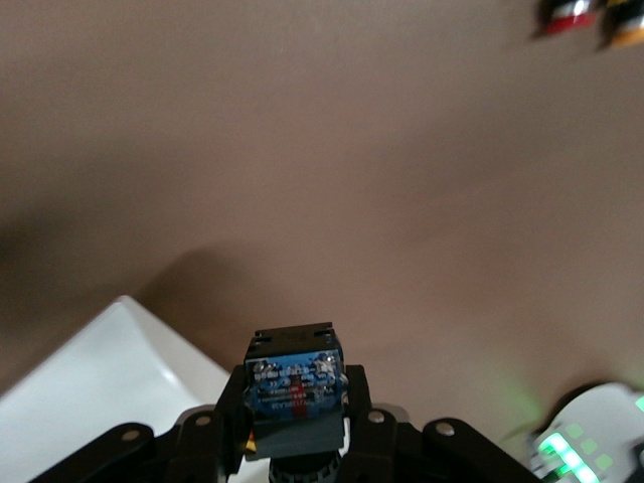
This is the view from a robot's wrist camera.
<question>At what distance from the camera does the point at 468,102 appear? (Unit: mm) A rough figure will do.</question>
<answer>Around 370 mm</answer>
<question>The point at 173,55 — depth? (Unit: mm) A rough figure will do.</question>
<answer>Around 304 mm</answer>
<question>Compare the depth of the point at 366,76 and the point at 541,141. Which is farther?</question>
<answer>The point at 541,141</answer>
<question>How far into the scene is the point at 458,100, counting from the camera? (Unit: mm) A rough figure will do.</question>
<answer>Around 367 mm</answer>
